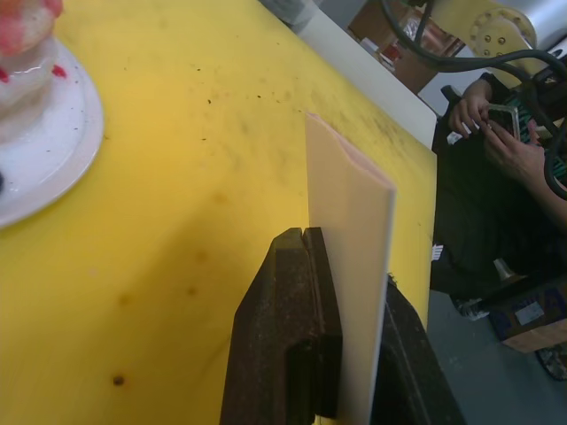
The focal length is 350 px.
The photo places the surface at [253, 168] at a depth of 18.3 cm.
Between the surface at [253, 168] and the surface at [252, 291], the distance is 12.0 cm.
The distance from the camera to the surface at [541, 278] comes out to 92.6 cm.
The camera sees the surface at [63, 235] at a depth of 11.0 cm.
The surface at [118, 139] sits 14.4 cm from the camera.
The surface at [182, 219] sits 13.9 cm from the camera.
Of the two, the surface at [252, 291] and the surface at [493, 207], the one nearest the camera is the surface at [252, 291].
